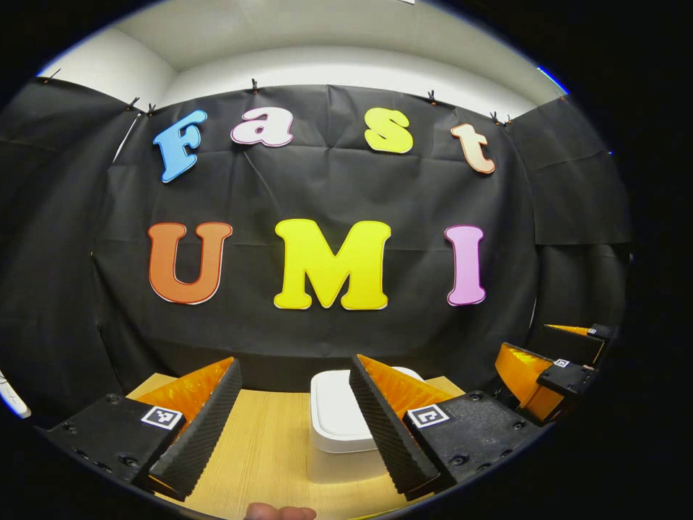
Q1. quick q: the spot at [294, 240] under 340 mm from the cam?
1. Yes 2. No
A1. 2.

Q2. Find the distance between the spot at [291, 422] and the camera.
1. 956 mm 2. 451 mm 3. 2027 mm
A2. 2.

Q3. How far away does the spot at [243, 241] sit from the point where this was shot?
1. 1257 mm 2. 591 mm
A3. 2.

Q4. what depth is the spot at [226, 315] at
1. 555 mm 2. 379 mm
A4. 1.

Q5. Could you check if the spot at [363, 158] is closer to the camera than 400 mm?
1. No 2. Yes
A5. 1.

Q6. How far does the spot at [175, 213] lie from the point of view of this shot?
1. 105 mm 2. 317 mm 3. 550 mm 4. 182 mm
A6. 3.

